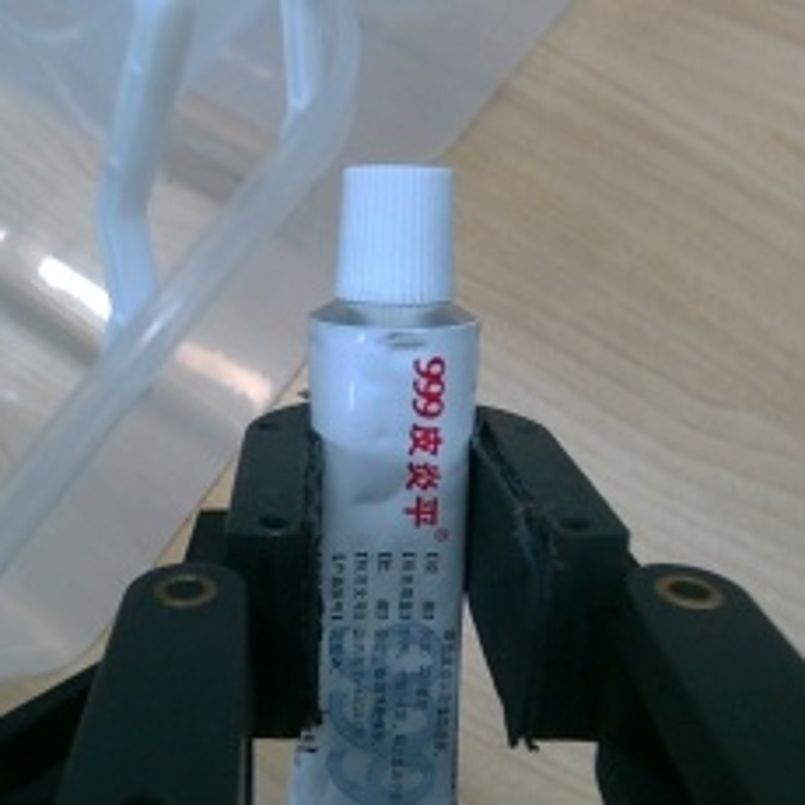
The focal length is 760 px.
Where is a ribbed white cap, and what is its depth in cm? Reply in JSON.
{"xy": [393, 271], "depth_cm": 9.1}
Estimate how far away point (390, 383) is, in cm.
8.8
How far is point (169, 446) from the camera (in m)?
0.24
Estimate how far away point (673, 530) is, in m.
0.22
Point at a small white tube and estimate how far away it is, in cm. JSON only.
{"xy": [393, 341], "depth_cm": 8.7}
